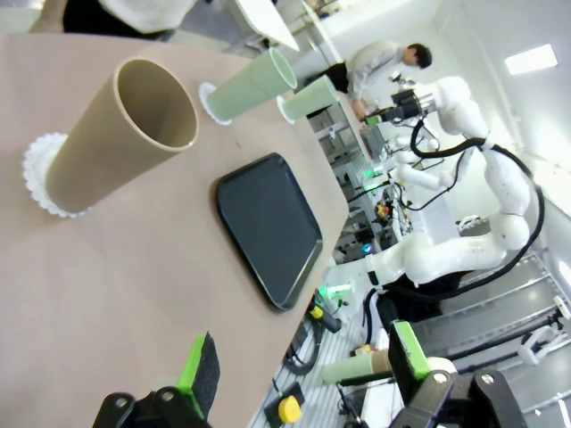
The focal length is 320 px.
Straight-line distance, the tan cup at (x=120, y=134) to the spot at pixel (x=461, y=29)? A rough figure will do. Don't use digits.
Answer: Fifteen feet
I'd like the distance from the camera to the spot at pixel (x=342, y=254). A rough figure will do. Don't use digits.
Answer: Ten feet
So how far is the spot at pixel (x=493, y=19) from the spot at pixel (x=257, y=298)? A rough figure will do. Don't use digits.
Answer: Twelve feet
